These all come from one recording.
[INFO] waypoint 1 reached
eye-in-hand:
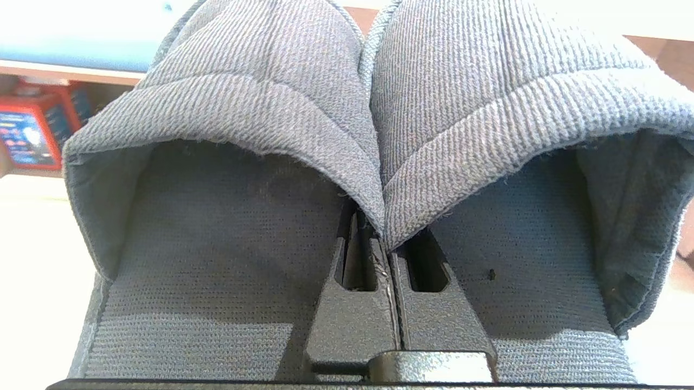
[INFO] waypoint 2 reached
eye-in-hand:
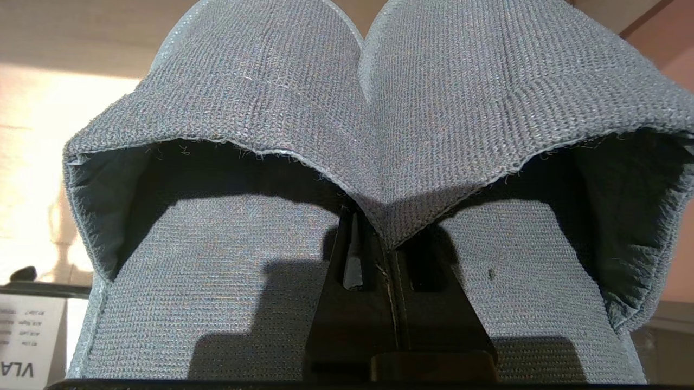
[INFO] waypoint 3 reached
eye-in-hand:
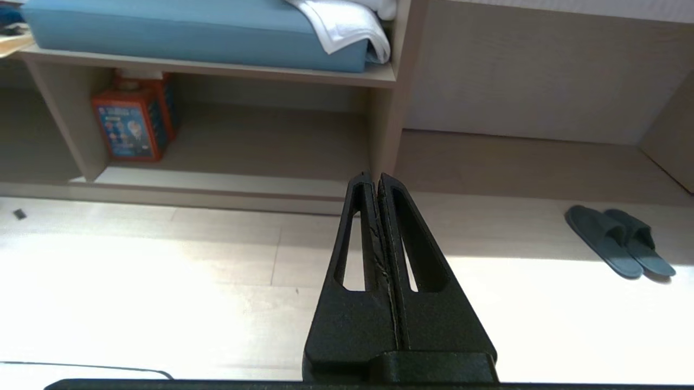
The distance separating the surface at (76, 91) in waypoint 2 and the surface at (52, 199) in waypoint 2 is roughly 8.0 inches.
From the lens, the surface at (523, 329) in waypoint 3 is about 32.4 inches away.
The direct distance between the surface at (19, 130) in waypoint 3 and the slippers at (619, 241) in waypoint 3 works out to 73.0 inches.
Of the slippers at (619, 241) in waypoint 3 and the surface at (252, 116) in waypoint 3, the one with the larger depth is the surface at (252, 116) in waypoint 3.
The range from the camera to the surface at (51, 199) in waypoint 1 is 36.6 inches.
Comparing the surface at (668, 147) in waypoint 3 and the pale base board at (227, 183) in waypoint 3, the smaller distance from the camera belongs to the pale base board at (227, 183) in waypoint 3.
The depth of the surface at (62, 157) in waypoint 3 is 39.8 inches.
